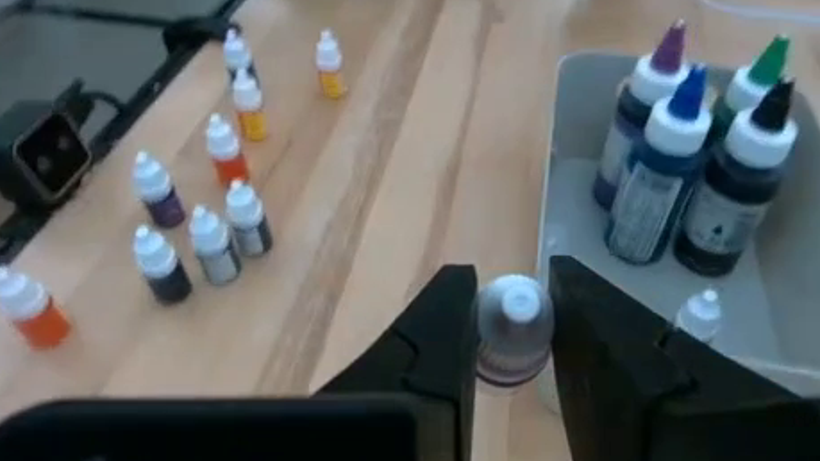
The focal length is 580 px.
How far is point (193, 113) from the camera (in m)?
0.42
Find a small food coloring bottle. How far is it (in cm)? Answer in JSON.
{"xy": [25, 301], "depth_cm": 26.3}
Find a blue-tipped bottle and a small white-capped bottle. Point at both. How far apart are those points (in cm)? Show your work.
Blue-tipped bottle: at (663, 161), depth ≈ 27.6 cm
Small white-capped bottle: at (220, 259), depth ≈ 30.1 cm
Gap across the image ≈ 22.6 cm
Depth gap = 30.1 - 27.6 = 2.5 cm
Straight-line distance = √(gap across the image² + depth gap²) = √(22.6² + 2.5²) = 22.7 cm
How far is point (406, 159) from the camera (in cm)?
38.7
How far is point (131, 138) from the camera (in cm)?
39.5
